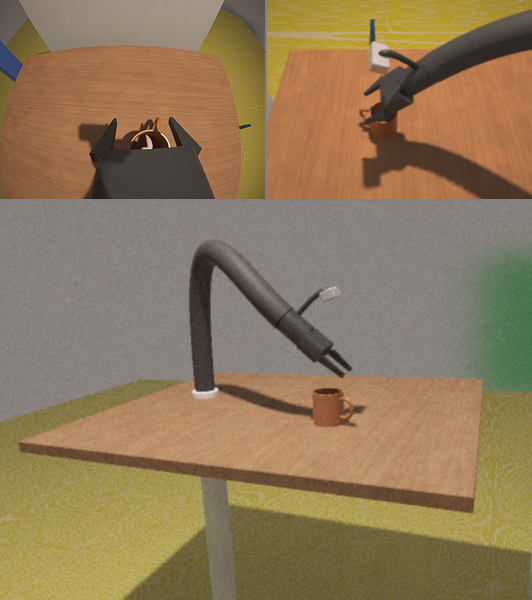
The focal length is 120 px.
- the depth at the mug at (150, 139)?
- 28.2cm, roughly.
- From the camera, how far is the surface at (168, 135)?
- I'd estimate 28.8cm.
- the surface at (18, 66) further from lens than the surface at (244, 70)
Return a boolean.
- false
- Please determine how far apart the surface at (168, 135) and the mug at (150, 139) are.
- Estimated: 5.0cm.
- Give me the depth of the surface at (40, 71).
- I'd say 37.4cm.
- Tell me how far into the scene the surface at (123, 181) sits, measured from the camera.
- About 7.1cm.
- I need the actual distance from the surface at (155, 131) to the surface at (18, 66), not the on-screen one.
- Somewhere around 212.8cm.
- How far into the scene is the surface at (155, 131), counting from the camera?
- Approximately 21.4cm.
